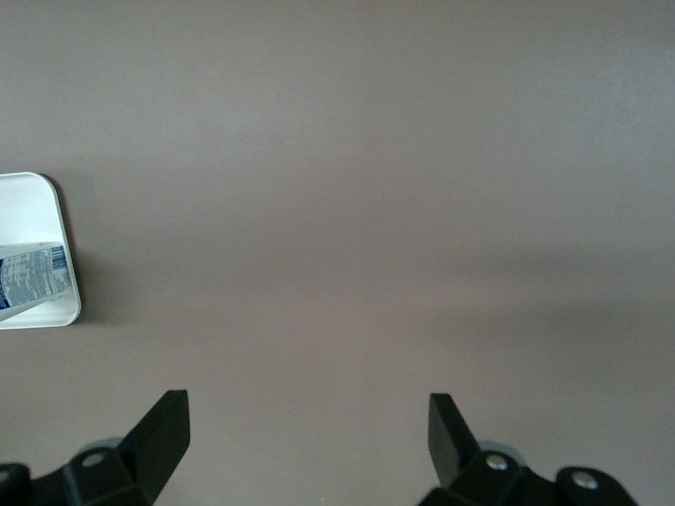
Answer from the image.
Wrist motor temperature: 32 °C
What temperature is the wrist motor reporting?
32 °C
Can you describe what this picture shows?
A mostly bare, greyish surface with a white tray at the left edge holding a white package with blue printing, and two black gripper fingers at the bottom.
Work out which of the point at (x=324, y=302) and the point at (x=527, y=469) is closer to the camera.
The point at (x=527, y=469).
does the point at (x=225, y=439) sit closer to the lens than the point near (x=32, y=274) does
No.
The point at (x=274, y=385) is how far from the camera, in centimeters? No need to be exact. Say it as you would aloud.
Fifty-eight centimetres.
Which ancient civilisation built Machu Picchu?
Machu Picchu was built by the Inca.
How far away does the point at (x=345, y=440) sit from the point where this was shot, in centimeters? No need to be exact. Say it as you would aloud.
Fifty-nine centimetres.
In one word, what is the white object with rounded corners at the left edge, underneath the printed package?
Tray
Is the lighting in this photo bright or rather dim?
Rather dim
